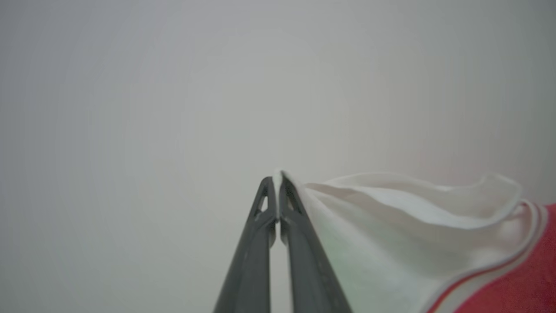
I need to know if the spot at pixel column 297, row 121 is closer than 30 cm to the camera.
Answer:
Nope.
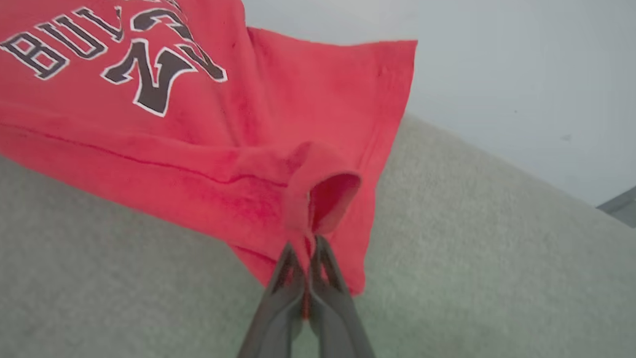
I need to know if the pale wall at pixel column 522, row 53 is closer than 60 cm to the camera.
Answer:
Yep.
